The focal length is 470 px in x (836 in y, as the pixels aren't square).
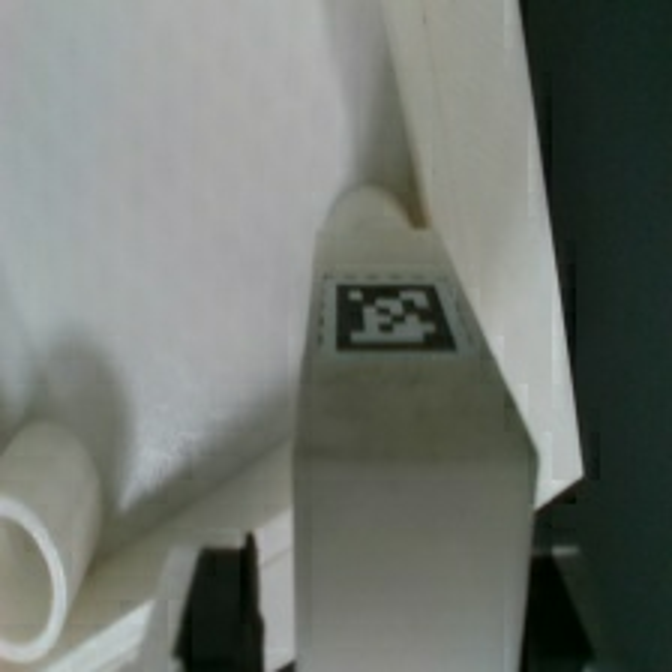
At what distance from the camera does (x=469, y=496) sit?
0.196ft

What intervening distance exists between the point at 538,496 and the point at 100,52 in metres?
0.141

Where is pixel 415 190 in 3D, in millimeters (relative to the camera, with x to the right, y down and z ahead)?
(22, -24, 141)

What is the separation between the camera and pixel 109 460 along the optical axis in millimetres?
160

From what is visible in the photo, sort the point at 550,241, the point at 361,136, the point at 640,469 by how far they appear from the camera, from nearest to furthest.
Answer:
the point at 550,241 < the point at 361,136 < the point at 640,469

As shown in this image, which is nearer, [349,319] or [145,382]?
[349,319]

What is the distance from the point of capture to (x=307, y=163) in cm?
14.0

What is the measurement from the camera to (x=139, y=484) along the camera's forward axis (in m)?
0.161

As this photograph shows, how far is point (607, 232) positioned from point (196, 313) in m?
0.129

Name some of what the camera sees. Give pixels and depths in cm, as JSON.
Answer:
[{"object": "leg", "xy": [397, 451], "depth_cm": 6.0}]

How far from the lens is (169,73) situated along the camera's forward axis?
13.5 cm

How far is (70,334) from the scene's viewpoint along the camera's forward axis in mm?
151

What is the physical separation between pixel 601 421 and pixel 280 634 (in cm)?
11.2

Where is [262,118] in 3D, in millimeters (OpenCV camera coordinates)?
(-23, -35, 138)

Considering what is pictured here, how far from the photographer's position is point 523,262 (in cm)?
11.9

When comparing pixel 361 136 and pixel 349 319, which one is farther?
pixel 361 136

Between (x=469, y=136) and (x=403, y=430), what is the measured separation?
2.51 inches

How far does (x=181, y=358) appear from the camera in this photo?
152 millimetres
